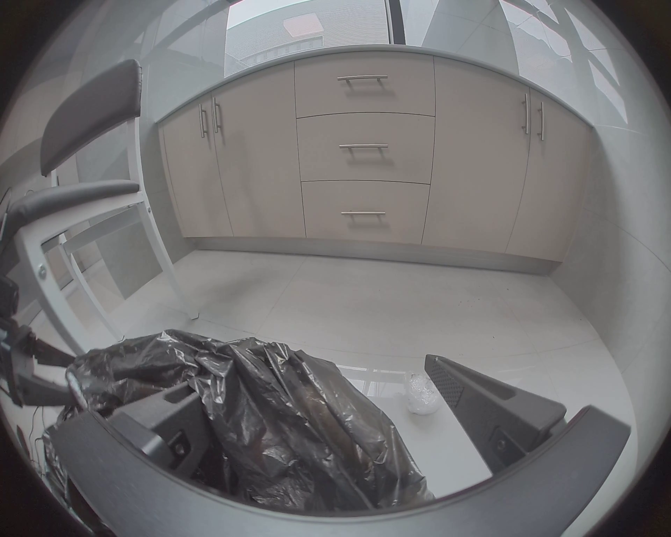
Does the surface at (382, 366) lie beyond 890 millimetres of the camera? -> No.
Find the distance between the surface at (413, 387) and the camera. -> 271 millimetres.
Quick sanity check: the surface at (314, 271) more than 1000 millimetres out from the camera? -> No.
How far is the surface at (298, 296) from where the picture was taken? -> It's 593 millimetres away.
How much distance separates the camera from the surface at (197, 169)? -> The surface at (197, 169) sits about 644 millimetres away.
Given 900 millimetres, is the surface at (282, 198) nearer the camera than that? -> Yes.
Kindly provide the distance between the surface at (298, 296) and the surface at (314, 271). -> approx 164 millimetres
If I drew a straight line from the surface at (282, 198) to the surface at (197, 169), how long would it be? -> My estimate is 473 millimetres.
